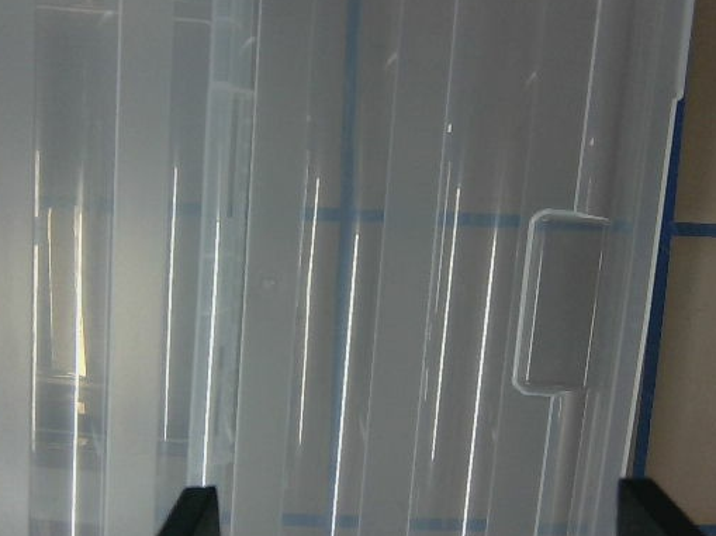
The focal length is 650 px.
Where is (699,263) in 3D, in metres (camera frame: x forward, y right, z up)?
(0.487, 0.256, 0.003)

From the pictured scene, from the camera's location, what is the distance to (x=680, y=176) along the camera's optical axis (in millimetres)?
477

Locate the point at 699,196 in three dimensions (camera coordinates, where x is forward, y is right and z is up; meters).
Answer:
(0.479, 0.252, 0.053)

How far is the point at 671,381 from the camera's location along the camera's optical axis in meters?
0.500

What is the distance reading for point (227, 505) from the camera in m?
0.451

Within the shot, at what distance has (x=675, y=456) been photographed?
51.0cm

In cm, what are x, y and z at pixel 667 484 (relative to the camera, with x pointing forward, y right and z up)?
(51.3, 24.4, -17.1)

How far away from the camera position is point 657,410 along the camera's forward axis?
503 millimetres

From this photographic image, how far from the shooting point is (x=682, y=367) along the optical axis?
19.63 inches

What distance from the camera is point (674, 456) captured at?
51.0cm

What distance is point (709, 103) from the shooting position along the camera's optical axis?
469 mm

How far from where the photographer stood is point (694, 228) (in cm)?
48.2
